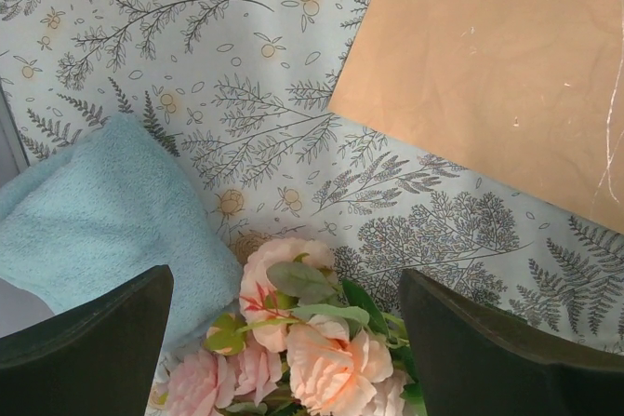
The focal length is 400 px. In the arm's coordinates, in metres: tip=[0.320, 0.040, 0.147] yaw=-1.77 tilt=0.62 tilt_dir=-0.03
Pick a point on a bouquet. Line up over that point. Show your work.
Bouquet: at (300, 373)
Going straight down, the gripper lands at: (313, 200)
Error right in the picture ≈ -0.001 m
Error up in the picture ≈ -0.086 m
Picture right, in the arm's axes = (cos(yaw), sin(yaw)) = (cos(-1.77), sin(-1.77)) = (-0.198, -0.980)
Picture up, in the arm's axes = (-sin(yaw), cos(yaw)) = (0.980, -0.198)
Move = error right × picture right + error up × picture up = -0.001 × (-0.198, -0.980) + (-0.086) × (0.980, -0.198) = (-0.084, 0.018) m
New position = tip + move = (0.320, 0.040) + (-0.084, 0.018) = (0.236, 0.058) m
Distance to move = √((-0.084)² + 0.018²) = 0.086 m
Lined up before moving (within 0.02 m)? 0.086 ≥ 0.02, so no
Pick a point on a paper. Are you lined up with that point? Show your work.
Paper: at (527, 85)
Going straight down, the gripper lands at: (313, 200)
Error right in the picture ≈ 0.131 m
Error up in the picture ≈ 0.078 m
Picture right, in the arm's axes = (cos(yaw), sin(yaw)) = (cos(-1.77), sin(-1.77)) = (-0.198, -0.980)
Picture up, in the arm's axes = (-sin(yaw), cos(yaw)) = (0.980, -0.198)
Move = error right × picture right + error up × picture up = 0.131 × (-0.198, -0.980) + 0.078 × (0.980, -0.198) = (0.051, -0.144) m
New position = tip + move = (0.320, 0.040) + (0.051, -0.144) = (0.371, -0.104) m
Distance to move = √(0.051² + (-0.144)²) = 0.153 m
Lined up (within 0.02 m)? 0.153 ≥ 0.02, so no
